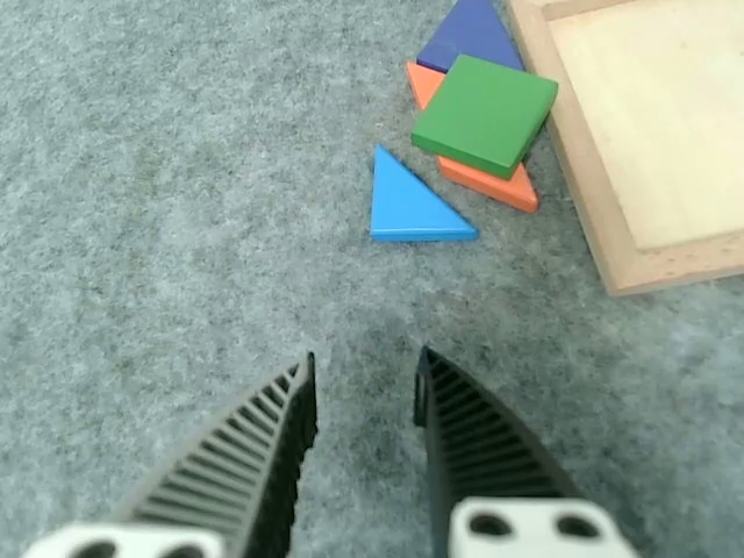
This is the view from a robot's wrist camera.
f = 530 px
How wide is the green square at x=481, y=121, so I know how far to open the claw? about 1.3 in
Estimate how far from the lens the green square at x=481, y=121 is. about 6.4 in
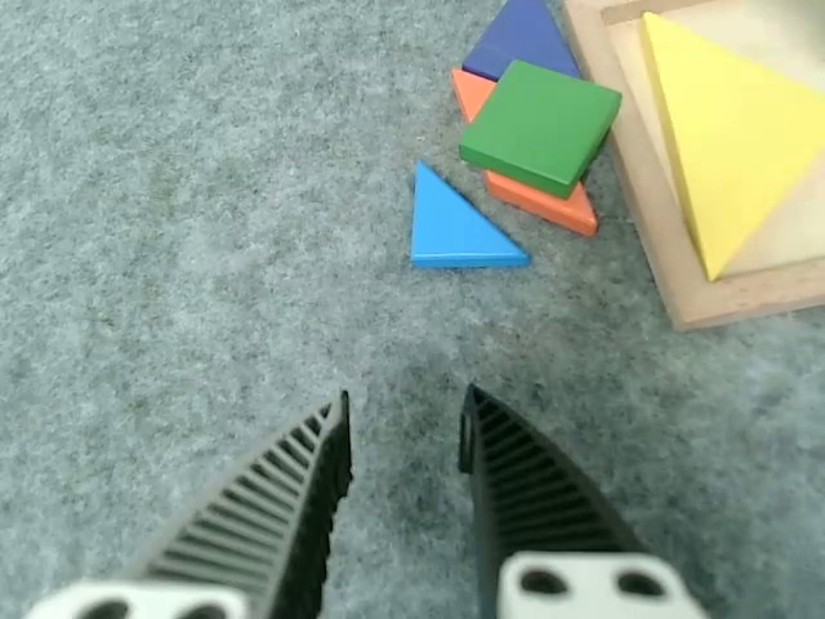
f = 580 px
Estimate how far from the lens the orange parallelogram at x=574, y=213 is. about 6.2 in
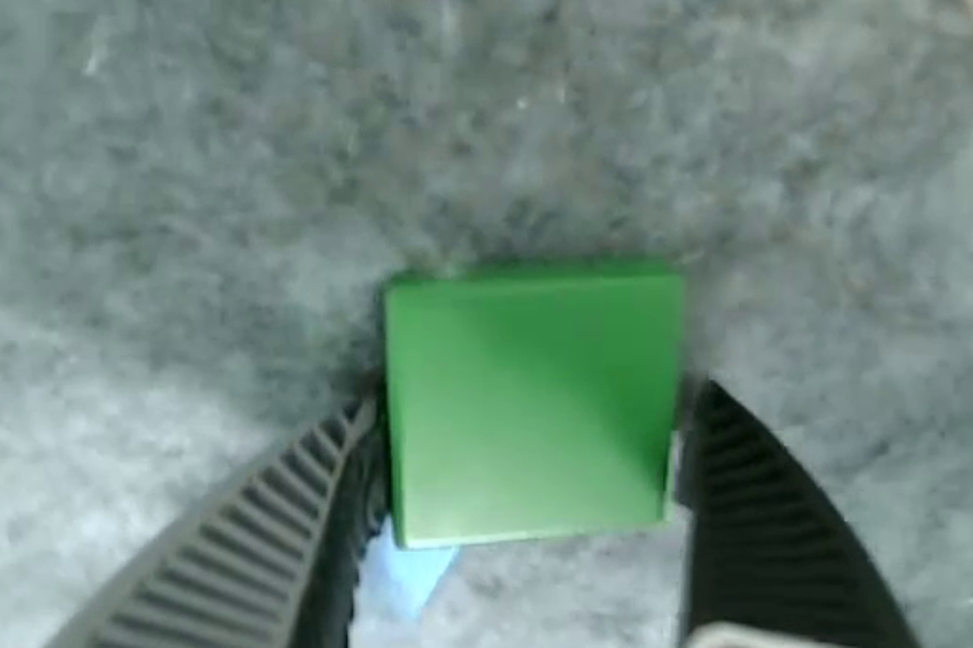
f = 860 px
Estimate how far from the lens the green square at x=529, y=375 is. about 4.4 in
